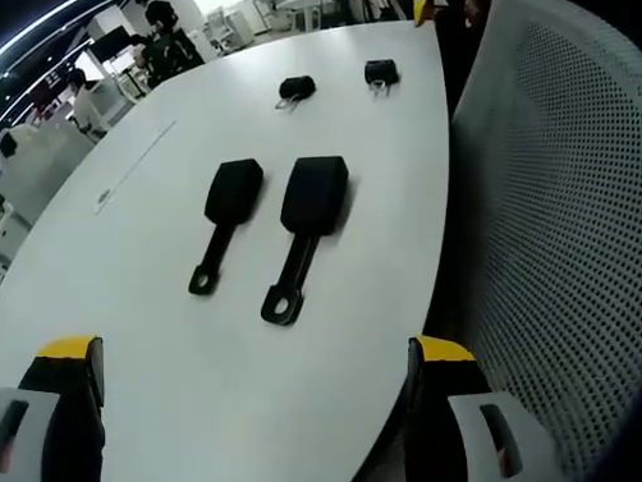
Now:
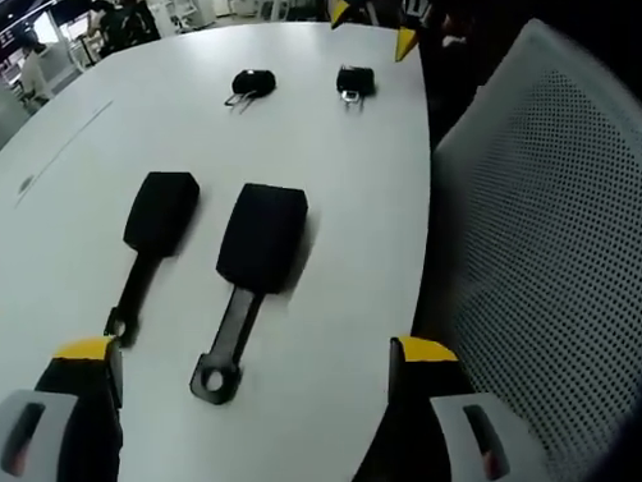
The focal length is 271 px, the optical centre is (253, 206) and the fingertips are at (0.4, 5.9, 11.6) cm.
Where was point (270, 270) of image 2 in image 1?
[323, 216]
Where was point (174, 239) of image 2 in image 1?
[246, 212]
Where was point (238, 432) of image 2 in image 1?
[300, 348]
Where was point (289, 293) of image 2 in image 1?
[339, 233]
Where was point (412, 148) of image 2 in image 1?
[432, 121]
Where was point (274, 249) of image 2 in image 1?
[322, 200]
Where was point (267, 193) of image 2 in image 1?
[315, 162]
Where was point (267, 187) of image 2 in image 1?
[314, 158]
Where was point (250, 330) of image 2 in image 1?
[309, 265]
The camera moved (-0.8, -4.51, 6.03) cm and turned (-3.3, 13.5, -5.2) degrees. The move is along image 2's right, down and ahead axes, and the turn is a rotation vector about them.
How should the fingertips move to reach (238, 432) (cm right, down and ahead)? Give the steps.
Match in image 1: (300, 348)
Lens distortion: too large to triangulate
Depth ≈ 12.7 cm
Right of the camera ≈ -0.9 cm
Down from the camera ≈ 14.2 cm
Offset = (right, down, depth) - fingertips = (-0.9, 14.2, 12.7) - (0.4, 5.9, 11.6) = (-1.3, 8.3, 1.1) cm
Would closing now pinch that exact spot? no
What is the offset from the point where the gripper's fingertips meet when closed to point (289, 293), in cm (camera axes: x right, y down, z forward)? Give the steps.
Match in image 1: (339, 233)
Lens distortion: small
With the camera's turn undone = (339, 233) rotated by (3.3, -13.5, 5.2) degrees = (270, 221)
Parallax in y = 221 - 293 = -72 px
Pixels from centre = 221 - 206 = 15 px
Depth = (focal length × move down - pixels from centre × move ahead) / parallax = (271 × (-4.51) - 15 × 6.03) / (-72) = (-1222.21 - 90.45) / (-72) = -1312.66 / (-72) = 18.2 cm
Right of the camera ≈ 2.5 cm
Down from the camera ≈ 6.1 cm
Offset = (right, down, depth) - fingertips = (2.5, 6.1, 18.2) - (0.4, 5.9, 11.6) = (2.1, 0.2, 6.6) cm
Would closing now pinch that exact spot? no
